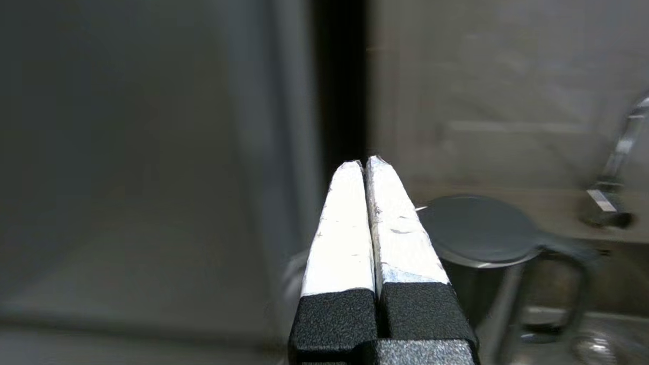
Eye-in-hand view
Between the spot at pixel x=589, y=266 and the spot at pixel x=593, y=213, the more distant from the lens is the spot at pixel x=593, y=213.
The spot at pixel x=460, y=77 is at a depth of 69 centimetres.
From where the picture was taken, the spot at pixel x=640, y=263 is about 70 centimetres away.
From the viewpoint of this photo, the spot at pixel x=572, y=148 is 71 centimetres away.
The distance from the camera to the spot at pixel x=551, y=215 comes out to 74 centimetres.
